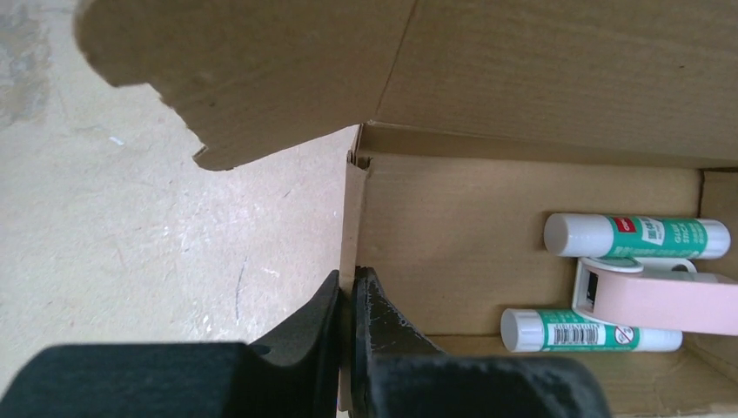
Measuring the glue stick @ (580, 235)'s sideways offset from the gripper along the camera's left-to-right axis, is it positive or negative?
positive

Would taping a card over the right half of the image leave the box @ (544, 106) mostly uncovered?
no

